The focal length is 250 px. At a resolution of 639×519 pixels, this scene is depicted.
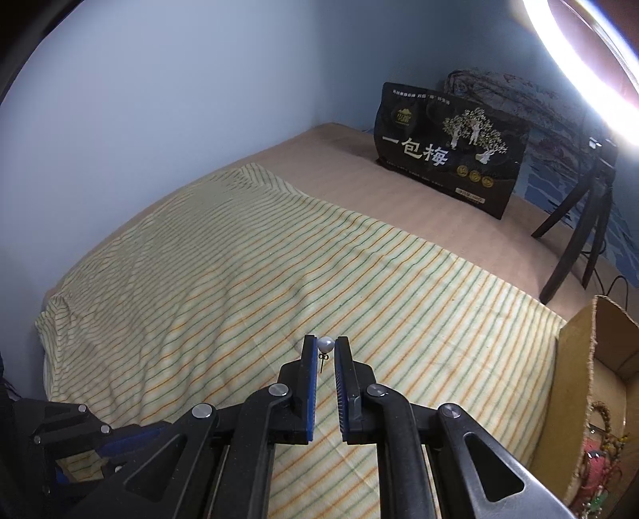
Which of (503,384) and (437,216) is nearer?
(503,384)

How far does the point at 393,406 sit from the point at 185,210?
1.060ft

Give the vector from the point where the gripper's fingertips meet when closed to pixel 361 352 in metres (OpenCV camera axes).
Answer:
(0.026, 0.014, 0.029)

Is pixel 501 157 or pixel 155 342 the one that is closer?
pixel 155 342

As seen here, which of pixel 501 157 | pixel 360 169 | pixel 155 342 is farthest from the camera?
pixel 360 169

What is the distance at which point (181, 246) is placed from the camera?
23.7 centimetres

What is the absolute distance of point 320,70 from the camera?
41.8 cm

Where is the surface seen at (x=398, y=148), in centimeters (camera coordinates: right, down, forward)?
(11.8, -19.7, 32.5)

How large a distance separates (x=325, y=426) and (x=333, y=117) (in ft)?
2.105

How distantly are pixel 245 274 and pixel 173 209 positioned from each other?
18.7 centimetres

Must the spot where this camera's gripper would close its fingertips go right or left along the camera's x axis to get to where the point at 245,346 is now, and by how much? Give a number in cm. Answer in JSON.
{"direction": "left", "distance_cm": 5.5}

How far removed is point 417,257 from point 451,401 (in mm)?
130

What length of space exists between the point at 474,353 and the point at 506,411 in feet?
0.174

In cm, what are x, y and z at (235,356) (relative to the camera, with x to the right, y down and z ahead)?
(-6.0, 5.5, 15.8)

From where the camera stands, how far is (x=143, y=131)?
27.5 centimetres

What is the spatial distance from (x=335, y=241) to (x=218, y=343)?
0.138m

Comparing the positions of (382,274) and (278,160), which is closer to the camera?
(382,274)

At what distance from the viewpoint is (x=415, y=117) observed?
0.282 metres

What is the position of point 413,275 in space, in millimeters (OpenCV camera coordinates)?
(79, -2, 199)

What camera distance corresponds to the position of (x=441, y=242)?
0.230 meters

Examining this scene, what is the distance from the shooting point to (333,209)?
26.2 centimetres

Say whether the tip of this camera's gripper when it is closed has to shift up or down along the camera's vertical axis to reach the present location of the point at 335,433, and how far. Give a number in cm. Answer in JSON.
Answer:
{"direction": "down", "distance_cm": 5.4}

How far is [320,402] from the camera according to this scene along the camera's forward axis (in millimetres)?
136

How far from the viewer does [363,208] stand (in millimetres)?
269

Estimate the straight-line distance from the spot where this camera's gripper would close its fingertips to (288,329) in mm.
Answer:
49

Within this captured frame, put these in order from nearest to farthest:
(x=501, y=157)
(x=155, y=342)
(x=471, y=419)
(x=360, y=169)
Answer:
(x=471, y=419) → (x=155, y=342) → (x=501, y=157) → (x=360, y=169)

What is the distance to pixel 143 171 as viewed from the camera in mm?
318
